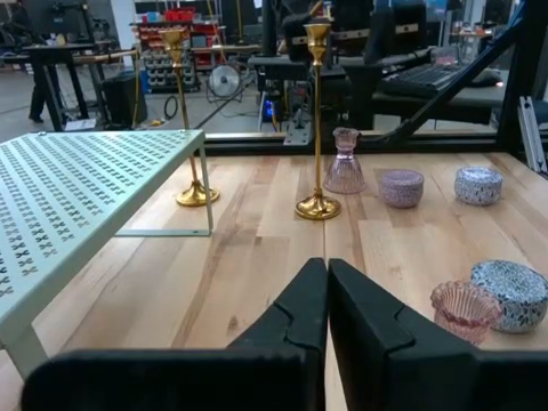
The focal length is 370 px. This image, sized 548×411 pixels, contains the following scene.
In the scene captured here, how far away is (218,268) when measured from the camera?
0.406m

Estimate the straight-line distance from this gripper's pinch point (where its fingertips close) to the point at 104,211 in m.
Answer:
0.195

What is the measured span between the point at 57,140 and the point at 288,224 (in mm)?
280

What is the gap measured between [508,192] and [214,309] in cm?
45.1

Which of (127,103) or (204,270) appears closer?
(204,270)

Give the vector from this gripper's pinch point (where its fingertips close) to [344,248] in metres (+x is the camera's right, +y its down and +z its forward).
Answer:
(0.065, 0.029, 0.313)

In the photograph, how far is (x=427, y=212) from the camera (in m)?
0.486

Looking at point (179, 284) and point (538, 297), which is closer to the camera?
point (538, 297)

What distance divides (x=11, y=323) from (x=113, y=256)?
0.285 meters

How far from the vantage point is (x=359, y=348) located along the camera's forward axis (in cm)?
7.1

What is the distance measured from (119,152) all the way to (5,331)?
229 millimetres

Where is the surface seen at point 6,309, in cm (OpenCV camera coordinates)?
(-12.1, 4.7, 17.2)

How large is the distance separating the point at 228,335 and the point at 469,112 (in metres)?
0.772

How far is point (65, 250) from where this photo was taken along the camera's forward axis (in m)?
0.212

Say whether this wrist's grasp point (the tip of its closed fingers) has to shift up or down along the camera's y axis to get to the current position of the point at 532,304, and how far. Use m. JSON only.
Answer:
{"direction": "down", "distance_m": 0.058}

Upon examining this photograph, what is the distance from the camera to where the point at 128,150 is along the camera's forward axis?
14.49 inches

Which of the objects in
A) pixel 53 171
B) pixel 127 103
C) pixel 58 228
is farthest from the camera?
pixel 127 103

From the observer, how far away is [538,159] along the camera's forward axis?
0.621 metres

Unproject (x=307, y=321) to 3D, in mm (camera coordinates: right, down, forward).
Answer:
(6, 21, 67)

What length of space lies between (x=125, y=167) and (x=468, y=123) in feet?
2.614

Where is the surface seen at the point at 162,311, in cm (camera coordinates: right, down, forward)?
(-10.5, 10.0, 35.5)

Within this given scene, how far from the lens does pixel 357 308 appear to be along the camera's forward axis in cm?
7.3

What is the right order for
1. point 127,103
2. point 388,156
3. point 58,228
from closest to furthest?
point 58,228 < point 388,156 < point 127,103

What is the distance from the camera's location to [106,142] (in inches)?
15.81

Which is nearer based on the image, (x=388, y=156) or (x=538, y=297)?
(x=538, y=297)

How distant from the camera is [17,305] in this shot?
17.3 centimetres

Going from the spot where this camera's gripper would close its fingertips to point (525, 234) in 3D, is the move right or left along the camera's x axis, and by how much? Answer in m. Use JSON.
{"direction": "right", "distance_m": 0.286}
